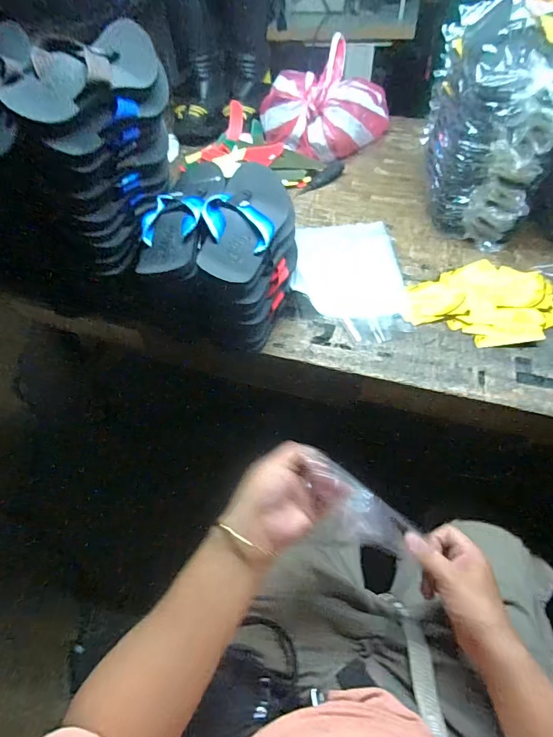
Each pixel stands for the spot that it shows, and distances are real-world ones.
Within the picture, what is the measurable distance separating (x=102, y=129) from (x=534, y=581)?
795 mm

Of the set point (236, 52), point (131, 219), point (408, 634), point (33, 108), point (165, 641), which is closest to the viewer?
point (165, 641)

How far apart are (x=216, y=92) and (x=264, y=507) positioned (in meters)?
1.06

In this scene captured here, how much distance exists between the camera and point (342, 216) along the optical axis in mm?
800

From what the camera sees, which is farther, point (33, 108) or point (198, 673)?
point (33, 108)

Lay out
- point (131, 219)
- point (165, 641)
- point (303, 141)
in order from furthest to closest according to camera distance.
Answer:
point (303, 141)
point (131, 219)
point (165, 641)

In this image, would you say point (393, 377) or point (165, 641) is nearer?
point (165, 641)

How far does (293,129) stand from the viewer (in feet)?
3.00

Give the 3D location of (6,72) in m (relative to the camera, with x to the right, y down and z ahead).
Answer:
(-0.312, -0.342, 0.467)

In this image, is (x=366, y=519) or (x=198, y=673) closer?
(x=198, y=673)

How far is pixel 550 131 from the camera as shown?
58.1 centimetres

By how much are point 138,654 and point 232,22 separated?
4.083 ft

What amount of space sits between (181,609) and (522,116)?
2.475ft

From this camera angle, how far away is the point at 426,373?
549 mm

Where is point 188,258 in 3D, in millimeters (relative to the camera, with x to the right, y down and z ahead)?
(-112, -140, 515)

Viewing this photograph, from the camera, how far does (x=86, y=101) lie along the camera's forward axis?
0.44 meters

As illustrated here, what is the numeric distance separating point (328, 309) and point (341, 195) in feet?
1.10

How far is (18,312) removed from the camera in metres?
0.54

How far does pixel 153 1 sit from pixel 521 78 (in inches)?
32.11

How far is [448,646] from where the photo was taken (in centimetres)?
47.8

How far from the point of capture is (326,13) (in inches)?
67.17

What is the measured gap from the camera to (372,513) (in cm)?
43.3

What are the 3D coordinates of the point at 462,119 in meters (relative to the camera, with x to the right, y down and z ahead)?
(0.294, -0.394, 0.639)
